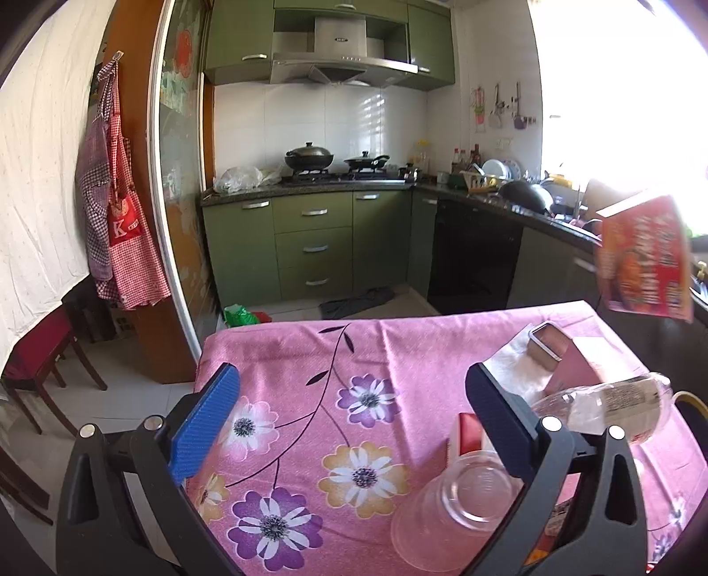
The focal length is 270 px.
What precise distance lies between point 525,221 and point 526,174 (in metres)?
0.634

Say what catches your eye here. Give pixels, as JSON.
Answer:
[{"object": "clear plastic cup", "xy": [452, 509]}]

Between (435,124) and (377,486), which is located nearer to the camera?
(377,486)

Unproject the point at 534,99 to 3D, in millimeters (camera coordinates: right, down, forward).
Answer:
(1082, -1134, 1034)

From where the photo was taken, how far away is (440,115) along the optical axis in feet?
5.860

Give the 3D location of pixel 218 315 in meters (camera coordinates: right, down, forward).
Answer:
(-0.844, 0.155, 1.570)

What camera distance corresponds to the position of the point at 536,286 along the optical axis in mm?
866

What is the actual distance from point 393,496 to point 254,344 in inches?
8.84

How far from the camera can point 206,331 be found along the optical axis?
1.259m

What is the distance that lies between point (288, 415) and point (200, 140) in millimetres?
1698

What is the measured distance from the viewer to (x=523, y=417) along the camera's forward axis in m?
0.067

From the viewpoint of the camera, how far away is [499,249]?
103.0cm

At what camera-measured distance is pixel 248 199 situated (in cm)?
136.3

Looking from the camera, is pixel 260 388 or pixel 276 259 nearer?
pixel 260 388

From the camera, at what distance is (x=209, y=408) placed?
0.265 feet

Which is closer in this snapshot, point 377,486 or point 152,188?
point 377,486

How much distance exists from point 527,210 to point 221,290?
65.53 inches

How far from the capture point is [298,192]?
1436 millimetres
